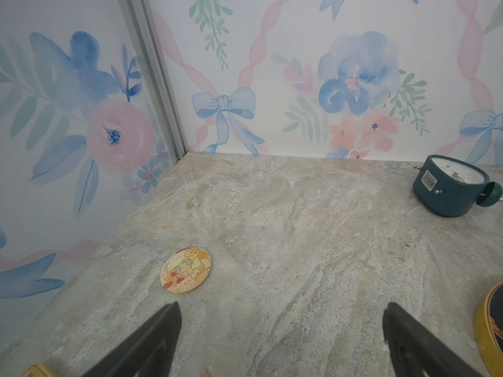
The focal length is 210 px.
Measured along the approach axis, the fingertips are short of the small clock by two hundred three millimetres.
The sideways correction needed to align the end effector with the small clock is two hundred forty-two millimetres to the right.
